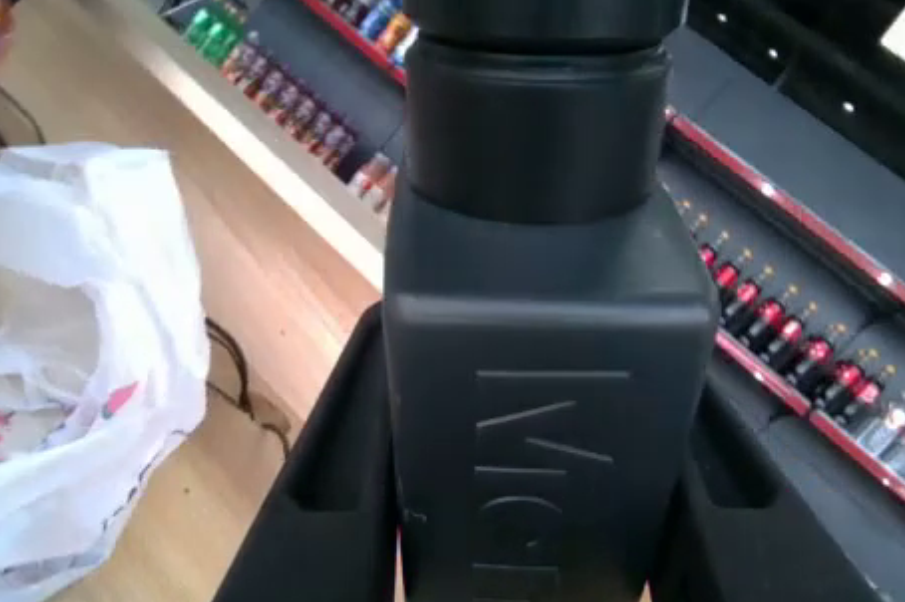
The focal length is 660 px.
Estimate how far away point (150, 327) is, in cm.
36.2
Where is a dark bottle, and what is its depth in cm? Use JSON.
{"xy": [738, 311], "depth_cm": 169.9}
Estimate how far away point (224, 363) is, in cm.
51.7
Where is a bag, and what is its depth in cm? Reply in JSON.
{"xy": [20, 347], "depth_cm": 35.9}
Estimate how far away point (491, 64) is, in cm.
6.6
